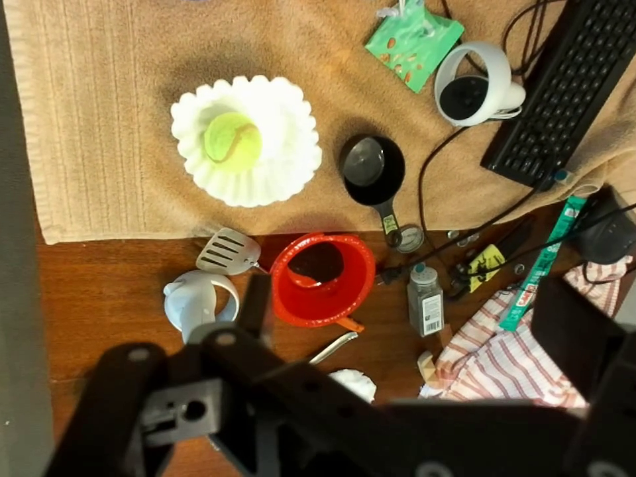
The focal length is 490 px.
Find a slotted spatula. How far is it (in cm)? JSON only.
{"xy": [227, 252], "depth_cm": 60.1}
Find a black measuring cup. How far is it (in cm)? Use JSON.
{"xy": [391, 172], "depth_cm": 62.3}
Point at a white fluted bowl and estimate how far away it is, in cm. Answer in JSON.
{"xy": [285, 146], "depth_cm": 56.8}
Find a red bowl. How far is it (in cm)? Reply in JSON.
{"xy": [322, 301], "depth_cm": 67.8}
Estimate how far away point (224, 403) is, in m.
0.116
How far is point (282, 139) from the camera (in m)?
0.567
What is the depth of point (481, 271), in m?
0.756
